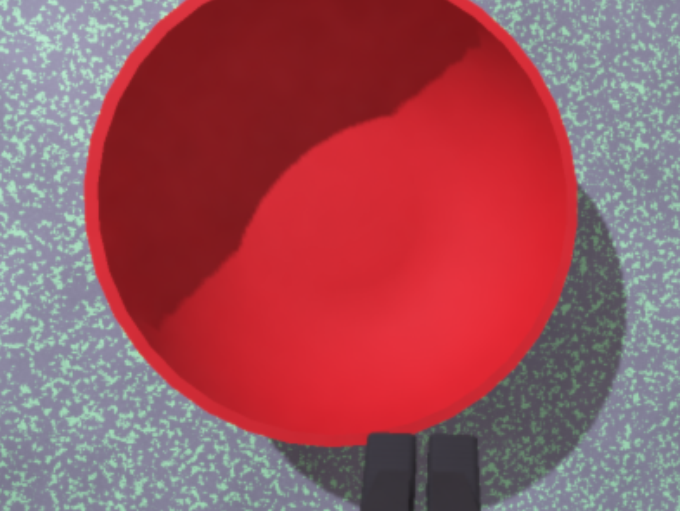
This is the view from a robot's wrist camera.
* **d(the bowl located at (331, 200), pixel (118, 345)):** 75mm
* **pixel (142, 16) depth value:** 187mm
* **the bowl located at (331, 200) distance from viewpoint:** 186mm
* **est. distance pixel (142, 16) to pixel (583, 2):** 135mm
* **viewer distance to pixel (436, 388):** 165mm
